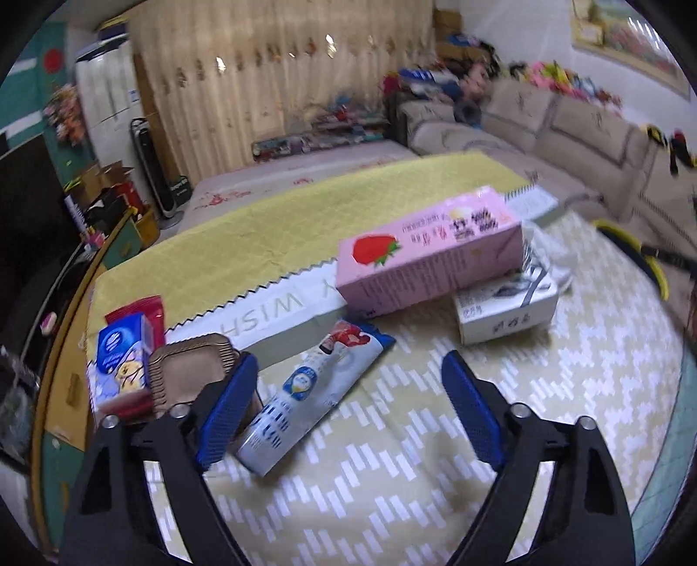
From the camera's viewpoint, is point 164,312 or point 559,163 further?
point 559,163

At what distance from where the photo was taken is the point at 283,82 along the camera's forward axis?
1.96 meters

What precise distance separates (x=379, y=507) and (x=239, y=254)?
228mm

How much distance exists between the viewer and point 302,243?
0.25 metres

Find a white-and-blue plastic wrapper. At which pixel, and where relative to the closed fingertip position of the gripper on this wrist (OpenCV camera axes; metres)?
(314, 392), offset (-0.016, 0.019, -0.001)

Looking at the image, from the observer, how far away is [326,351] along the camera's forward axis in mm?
144

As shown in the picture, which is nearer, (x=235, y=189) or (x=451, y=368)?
(x=451, y=368)

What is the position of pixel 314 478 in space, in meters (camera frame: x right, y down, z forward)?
(-0.017, 0.101, 0.115)

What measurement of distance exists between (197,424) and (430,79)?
2500 millimetres

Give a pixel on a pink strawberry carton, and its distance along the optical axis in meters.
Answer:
(431, 253), 0.143 meters

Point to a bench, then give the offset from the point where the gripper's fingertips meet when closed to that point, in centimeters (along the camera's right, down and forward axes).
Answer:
(436, 501), offset (4.7, 7.7, -3.0)

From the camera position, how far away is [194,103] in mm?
1732

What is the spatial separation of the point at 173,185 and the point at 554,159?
115.88 inches

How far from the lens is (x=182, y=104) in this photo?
5.525 ft

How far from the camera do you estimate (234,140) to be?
2.15 meters

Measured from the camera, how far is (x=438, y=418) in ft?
0.44

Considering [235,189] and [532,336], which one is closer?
[532,336]

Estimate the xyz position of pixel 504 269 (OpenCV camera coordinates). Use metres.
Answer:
(0.100, -0.011, 0.149)

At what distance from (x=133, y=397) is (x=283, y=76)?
278.9cm

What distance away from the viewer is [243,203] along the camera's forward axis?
150.2cm

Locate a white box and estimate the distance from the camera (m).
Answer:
(505, 309), 0.141 m
